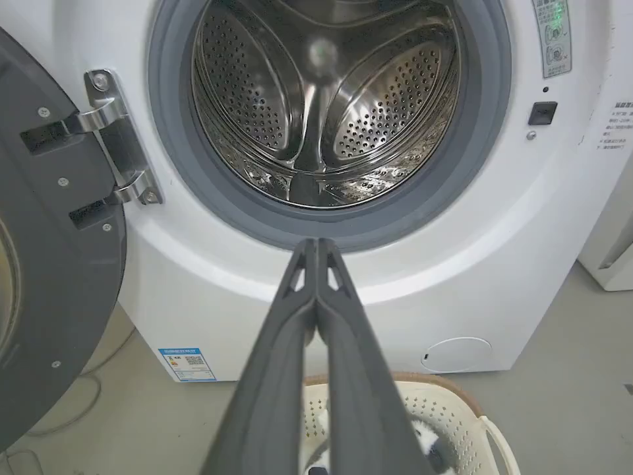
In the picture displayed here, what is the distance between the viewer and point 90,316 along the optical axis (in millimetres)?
334

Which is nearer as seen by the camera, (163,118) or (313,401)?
(163,118)

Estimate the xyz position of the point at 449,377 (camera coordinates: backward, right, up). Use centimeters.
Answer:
(-59.1, 24.3, -25.8)

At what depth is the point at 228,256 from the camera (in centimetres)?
42.2

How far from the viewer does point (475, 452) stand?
404mm

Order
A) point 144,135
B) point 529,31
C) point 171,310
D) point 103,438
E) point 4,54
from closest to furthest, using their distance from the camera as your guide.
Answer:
point 4,54, point 529,31, point 144,135, point 171,310, point 103,438

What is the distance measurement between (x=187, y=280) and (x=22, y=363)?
176 millimetres

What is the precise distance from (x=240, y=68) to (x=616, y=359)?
2.981 feet

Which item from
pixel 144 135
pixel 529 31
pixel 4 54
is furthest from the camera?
pixel 144 135

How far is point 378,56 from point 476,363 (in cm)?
60.0

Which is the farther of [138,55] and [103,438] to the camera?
[103,438]

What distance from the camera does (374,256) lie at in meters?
0.418

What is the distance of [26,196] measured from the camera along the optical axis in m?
0.255

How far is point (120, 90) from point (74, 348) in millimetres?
266

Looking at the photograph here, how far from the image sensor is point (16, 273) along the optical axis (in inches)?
10.64

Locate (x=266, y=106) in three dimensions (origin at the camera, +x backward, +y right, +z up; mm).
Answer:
(-658, -107, 271)

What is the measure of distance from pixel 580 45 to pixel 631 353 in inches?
25.13

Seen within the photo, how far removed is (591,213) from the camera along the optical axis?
1.141 feet

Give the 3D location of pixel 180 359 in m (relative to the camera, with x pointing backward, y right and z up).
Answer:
(-0.545, -0.231, -0.207)

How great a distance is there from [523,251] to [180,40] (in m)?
0.426

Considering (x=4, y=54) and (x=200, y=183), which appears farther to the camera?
(x=200, y=183)

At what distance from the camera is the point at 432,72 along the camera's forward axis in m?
0.633

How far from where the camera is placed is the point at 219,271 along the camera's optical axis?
42.9cm
